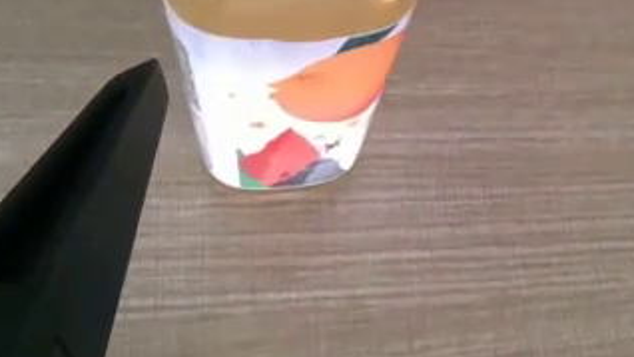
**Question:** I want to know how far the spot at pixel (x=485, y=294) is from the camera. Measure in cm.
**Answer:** about 24.8 cm

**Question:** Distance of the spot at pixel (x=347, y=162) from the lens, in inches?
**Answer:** about 9.4 in

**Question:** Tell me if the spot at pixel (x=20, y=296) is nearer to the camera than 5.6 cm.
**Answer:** no

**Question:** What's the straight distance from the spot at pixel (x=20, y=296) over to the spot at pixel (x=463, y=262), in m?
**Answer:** about 0.194 m

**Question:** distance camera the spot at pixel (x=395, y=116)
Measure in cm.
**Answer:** about 26.4 cm

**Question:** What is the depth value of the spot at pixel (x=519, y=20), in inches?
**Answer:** about 11.5 in

